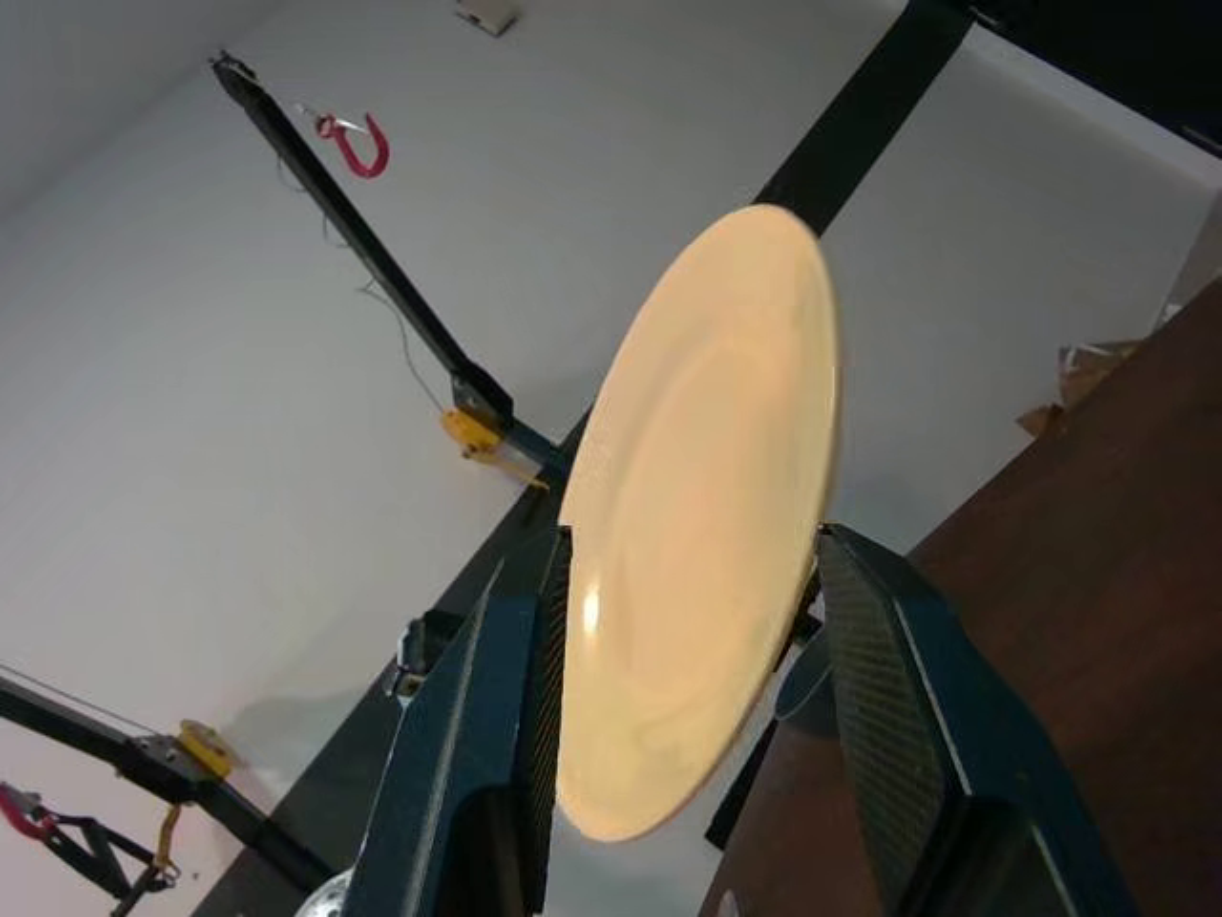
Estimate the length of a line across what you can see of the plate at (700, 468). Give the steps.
Physical size: about 17.8 cm
Edge pixels: (624, 839), (754, 207)
Size in pixels = sqrt((754 - 624)^2 + (839 - 207)^2) = 645 px
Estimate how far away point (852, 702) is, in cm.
8.9
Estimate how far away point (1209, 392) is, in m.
0.424
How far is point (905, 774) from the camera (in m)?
0.073
